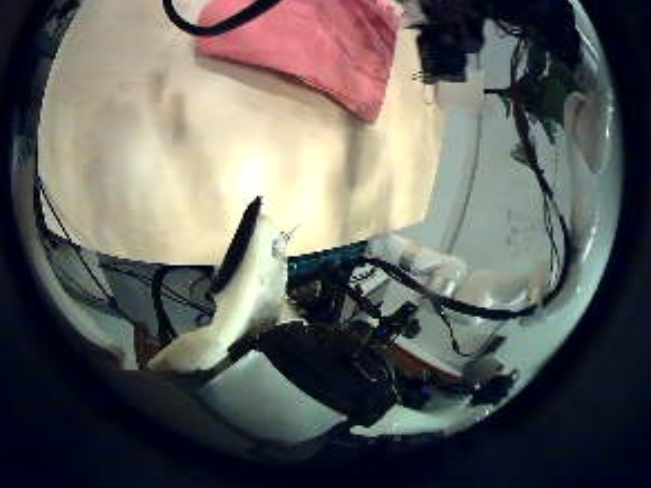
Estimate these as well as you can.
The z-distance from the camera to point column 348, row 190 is 35.2 cm.
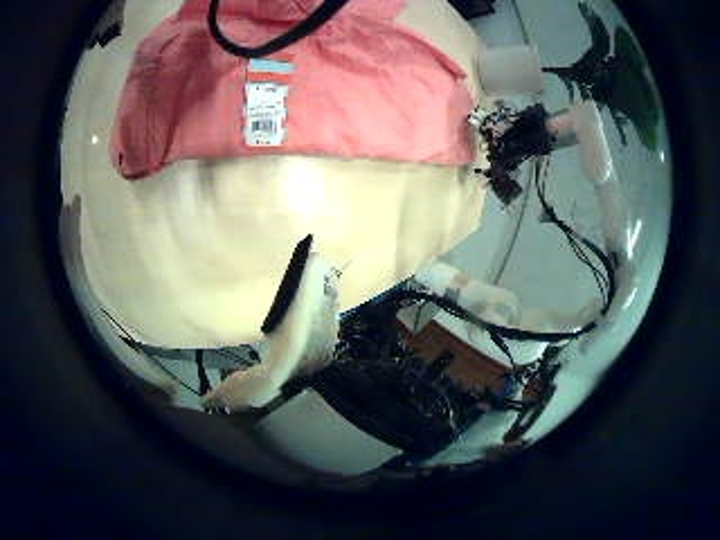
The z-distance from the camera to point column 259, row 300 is 19.1 cm.
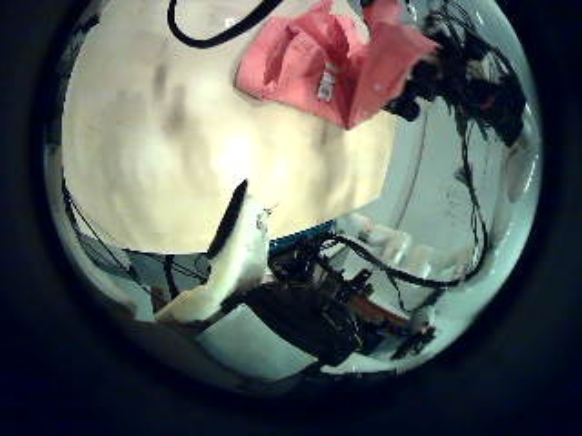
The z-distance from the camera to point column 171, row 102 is 14.5 cm.
